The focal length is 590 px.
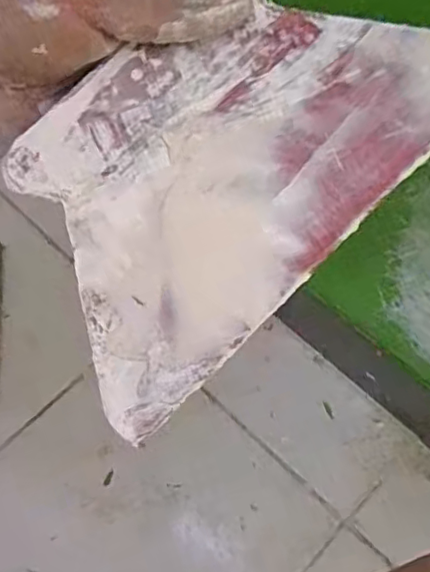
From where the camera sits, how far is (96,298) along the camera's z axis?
0.24 meters

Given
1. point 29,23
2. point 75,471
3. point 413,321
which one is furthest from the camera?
point 75,471

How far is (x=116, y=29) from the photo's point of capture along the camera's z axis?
0.25 metres

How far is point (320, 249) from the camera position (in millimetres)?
248

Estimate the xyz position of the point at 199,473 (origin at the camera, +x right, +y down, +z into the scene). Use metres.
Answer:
(-0.017, 0.193, 0.605)

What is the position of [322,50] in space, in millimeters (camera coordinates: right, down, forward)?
(46, -102, 265)

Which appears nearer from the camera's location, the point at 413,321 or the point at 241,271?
the point at 241,271

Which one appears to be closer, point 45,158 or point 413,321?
point 45,158

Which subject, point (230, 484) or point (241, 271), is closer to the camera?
point (241, 271)

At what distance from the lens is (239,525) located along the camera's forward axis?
1.928 feet

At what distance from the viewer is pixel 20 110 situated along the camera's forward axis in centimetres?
27.1

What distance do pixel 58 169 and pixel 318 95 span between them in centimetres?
11.6

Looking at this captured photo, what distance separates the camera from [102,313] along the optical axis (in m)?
0.24

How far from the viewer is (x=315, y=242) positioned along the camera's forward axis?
24.8 centimetres

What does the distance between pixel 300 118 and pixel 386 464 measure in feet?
1.53

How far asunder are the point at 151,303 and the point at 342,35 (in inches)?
5.63

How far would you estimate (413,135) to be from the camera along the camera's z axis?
0.849 ft

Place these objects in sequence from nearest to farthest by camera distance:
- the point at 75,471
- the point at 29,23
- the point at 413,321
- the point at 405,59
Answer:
the point at 29,23, the point at 405,59, the point at 413,321, the point at 75,471

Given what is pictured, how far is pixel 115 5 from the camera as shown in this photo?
0.793 ft

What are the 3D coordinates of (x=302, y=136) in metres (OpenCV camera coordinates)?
(0.036, -0.063, 0.258)

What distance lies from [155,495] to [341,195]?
0.44 metres

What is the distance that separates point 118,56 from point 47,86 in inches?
1.37
